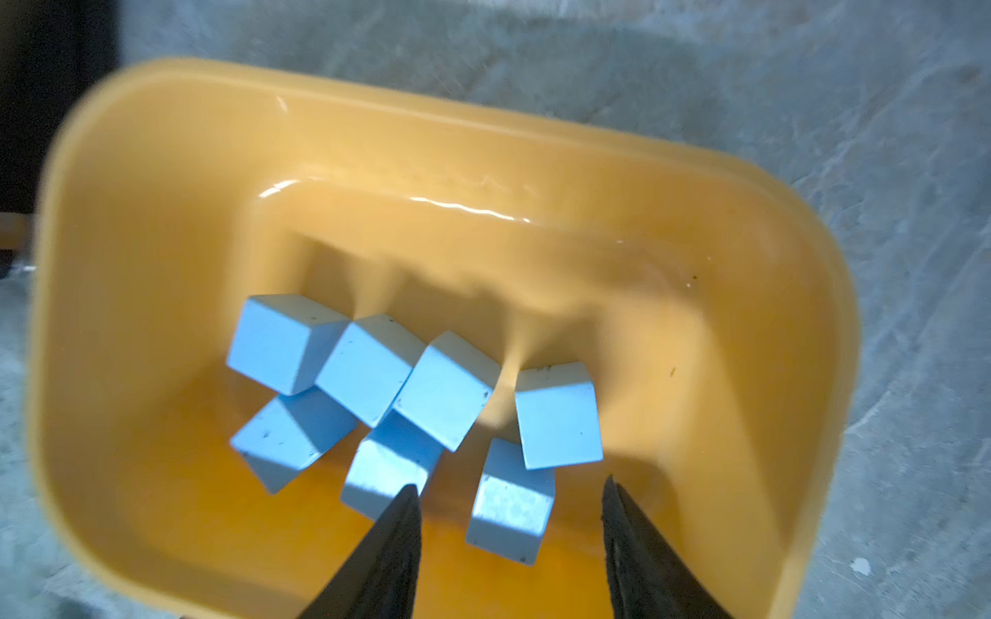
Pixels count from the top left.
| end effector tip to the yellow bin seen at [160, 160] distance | 17.4 cm |
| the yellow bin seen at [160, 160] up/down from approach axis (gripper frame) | 7.5 cm up |
